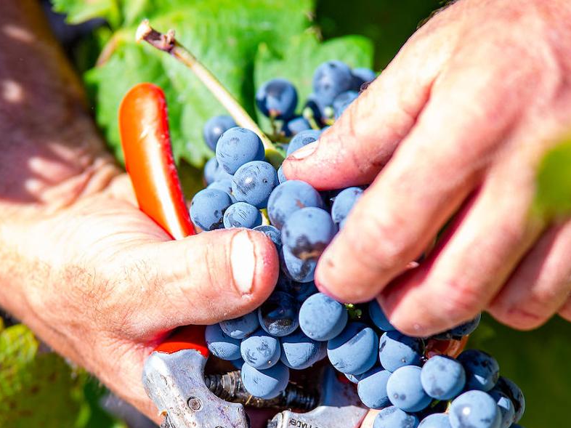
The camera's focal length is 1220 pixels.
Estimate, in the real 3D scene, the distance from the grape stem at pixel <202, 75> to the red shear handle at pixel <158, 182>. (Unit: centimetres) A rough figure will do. Approximately 3 centimetres.
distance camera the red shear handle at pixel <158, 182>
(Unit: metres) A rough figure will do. Roughly 0.32 metres from the viewpoint.
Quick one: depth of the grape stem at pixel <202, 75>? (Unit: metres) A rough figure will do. The grape stem at pixel <202, 75> sits about 0.33 metres away.
